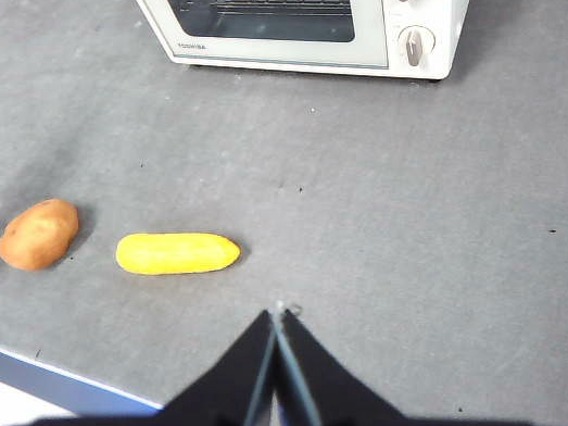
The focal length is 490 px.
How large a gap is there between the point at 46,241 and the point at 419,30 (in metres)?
0.451

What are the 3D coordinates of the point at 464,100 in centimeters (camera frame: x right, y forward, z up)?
(20.0, 55.2, 12.5)

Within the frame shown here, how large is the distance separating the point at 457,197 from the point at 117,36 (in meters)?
0.574

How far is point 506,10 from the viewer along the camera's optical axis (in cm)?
60.4

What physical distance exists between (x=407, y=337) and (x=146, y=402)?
0.254 metres

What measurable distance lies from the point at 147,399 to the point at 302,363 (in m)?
0.418

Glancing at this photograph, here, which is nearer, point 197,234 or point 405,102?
point 197,234

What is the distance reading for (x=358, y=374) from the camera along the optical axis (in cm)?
43.0

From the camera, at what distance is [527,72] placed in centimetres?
55.1

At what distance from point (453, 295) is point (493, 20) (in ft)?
1.173

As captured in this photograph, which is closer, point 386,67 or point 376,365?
point 376,365

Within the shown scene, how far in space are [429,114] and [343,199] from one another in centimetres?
14.0

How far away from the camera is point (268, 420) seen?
4.61 inches

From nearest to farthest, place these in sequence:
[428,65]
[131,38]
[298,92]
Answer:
[428,65]
[298,92]
[131,38]

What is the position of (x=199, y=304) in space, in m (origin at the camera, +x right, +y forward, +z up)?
(-0.087, 0.502, -0.095)

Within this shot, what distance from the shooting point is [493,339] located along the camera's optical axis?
418 mm

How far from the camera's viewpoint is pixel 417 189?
20.06 inches

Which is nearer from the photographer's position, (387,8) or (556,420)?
(556,420)

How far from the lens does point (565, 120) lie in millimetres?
509

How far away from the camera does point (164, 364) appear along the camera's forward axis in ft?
1.569

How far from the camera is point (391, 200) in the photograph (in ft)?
1.674

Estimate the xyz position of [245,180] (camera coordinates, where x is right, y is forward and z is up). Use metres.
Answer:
(-0.044, 0.568, 0.037)

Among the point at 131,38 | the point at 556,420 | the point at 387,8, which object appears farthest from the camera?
the point at 131,38
